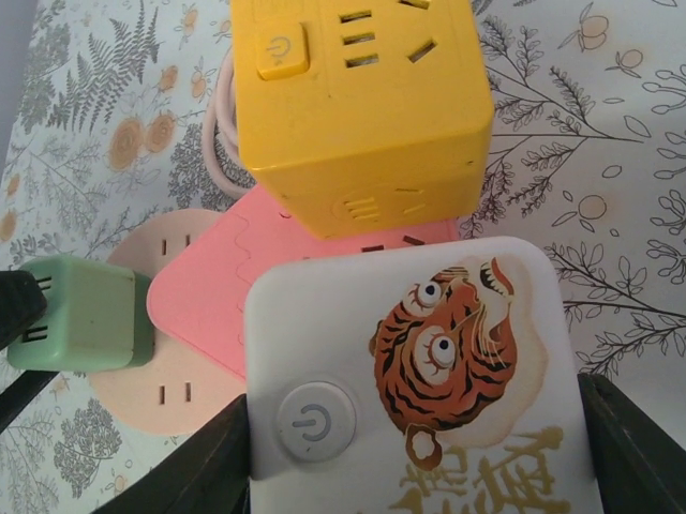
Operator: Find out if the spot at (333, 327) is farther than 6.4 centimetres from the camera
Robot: yes
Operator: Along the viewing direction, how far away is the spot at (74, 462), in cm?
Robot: around 30.8 centimetres
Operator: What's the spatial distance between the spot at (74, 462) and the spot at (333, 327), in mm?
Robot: around 308 millimetres
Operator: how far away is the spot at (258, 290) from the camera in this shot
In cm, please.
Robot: around 8.3 centimetres
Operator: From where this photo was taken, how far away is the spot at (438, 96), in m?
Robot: around 0.100 metres
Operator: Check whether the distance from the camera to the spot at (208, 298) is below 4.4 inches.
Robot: no
